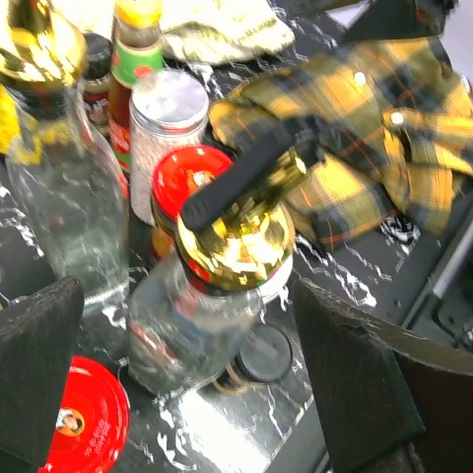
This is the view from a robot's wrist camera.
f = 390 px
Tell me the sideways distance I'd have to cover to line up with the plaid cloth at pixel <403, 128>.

Right: 25.2 centimetres.

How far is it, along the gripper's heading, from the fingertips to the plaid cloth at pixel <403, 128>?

32.2 centimetres.

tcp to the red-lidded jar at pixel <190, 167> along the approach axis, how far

13.5 centimetres.

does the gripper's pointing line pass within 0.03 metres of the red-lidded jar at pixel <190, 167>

Nope.

